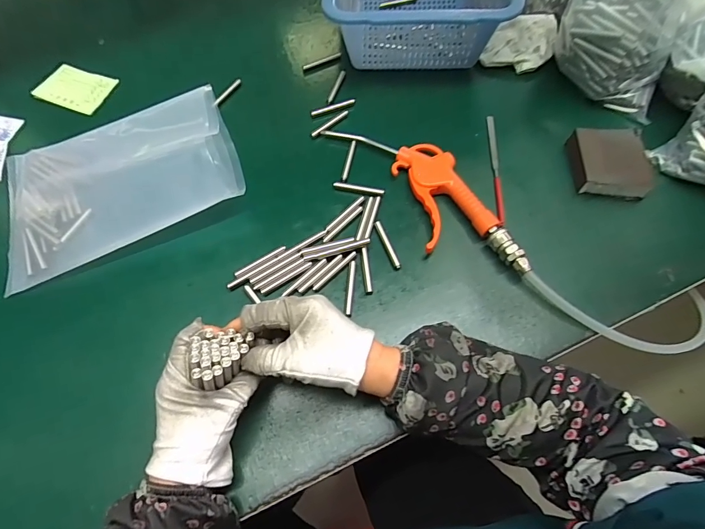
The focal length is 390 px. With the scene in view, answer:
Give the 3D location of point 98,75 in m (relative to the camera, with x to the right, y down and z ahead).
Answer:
(-0.359, -0.266, 0.550)

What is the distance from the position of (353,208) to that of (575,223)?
0.251 meters

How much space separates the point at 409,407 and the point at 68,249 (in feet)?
1.297

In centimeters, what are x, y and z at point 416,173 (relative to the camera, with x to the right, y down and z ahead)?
(7.2, -10.1, 43.5)

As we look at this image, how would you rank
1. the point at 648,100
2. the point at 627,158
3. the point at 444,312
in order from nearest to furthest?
the point at 444,312 < the point at 627,158 < the point at 648,100

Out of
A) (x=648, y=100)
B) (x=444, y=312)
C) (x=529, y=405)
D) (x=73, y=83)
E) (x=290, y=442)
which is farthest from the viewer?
(x=73, y=83)

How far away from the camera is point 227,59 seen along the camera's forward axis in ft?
1.819

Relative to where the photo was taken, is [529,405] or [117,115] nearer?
[529,405]

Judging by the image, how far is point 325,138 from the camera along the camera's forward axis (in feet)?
1.601

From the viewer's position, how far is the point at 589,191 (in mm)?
430

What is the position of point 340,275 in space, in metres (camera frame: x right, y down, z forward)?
(-0.012, 0.011, 0.404)

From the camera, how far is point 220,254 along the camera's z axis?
422 millimetres

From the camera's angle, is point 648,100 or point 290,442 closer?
point 290,442

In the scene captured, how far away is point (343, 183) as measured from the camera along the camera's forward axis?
445 millimetres

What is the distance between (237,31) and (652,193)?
593 mm

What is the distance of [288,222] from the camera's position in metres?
0.441

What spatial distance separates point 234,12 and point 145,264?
0.458m

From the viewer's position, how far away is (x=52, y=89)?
0.539 metres

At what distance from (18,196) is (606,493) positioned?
627 mm

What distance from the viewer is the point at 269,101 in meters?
0.518

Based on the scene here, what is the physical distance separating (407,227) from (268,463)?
26.5 cm

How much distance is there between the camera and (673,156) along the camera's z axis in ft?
1.432

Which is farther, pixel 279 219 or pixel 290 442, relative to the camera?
pixel 279 219
